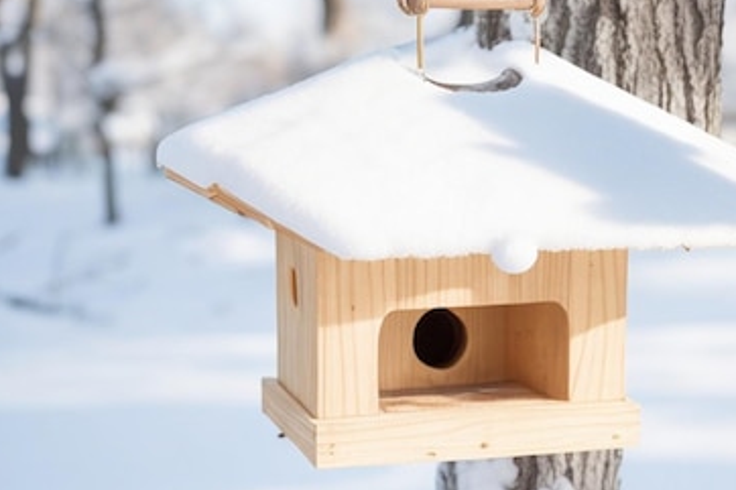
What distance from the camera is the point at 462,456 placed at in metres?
2.19

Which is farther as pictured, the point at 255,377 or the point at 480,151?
the point at 255,377

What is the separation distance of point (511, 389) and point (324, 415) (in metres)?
0.43

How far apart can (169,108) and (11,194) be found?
373cm

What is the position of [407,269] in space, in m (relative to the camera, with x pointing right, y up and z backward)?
(0.06, -0.04, -2.19)

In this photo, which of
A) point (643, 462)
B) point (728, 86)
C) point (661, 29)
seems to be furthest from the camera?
point (728, 86)

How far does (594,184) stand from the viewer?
207 centimetres

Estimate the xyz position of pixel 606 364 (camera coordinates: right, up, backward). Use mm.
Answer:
(397, -200, -2301)

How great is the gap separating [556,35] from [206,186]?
3.43ft

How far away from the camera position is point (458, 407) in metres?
2.25

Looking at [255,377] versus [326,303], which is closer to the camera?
[326,303]

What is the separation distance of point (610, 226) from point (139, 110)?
1338 centimetres

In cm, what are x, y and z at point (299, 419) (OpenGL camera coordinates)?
(-11, -28, -228)

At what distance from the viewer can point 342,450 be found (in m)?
2.15

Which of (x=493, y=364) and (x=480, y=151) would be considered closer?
(x=480, y=151)

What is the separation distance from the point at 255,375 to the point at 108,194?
685 cm

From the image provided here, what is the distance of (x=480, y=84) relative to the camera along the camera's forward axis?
2.32m

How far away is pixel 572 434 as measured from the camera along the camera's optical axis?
2.26 meters

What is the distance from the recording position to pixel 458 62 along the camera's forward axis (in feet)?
8.14

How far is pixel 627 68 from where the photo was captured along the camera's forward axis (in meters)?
2.96

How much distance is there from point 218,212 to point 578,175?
1358cm

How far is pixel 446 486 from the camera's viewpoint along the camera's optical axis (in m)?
3.20

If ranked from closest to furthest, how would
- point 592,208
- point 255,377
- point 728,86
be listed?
1. point 592,208
2. point 255,377
3. point 728,86
